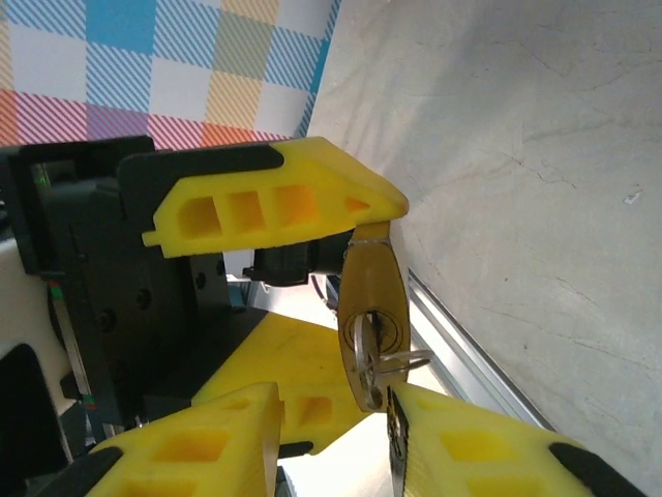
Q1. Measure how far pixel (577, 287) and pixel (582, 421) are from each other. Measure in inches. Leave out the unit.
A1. 3.6

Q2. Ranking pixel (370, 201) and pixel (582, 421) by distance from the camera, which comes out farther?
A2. pixel (582, 421)

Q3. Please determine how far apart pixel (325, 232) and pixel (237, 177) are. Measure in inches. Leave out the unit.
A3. 1.0

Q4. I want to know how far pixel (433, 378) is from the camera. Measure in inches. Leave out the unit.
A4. 16.0

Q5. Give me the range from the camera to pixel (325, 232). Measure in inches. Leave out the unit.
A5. 4.1

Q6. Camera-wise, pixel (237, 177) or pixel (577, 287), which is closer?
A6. pixel (237, 177)

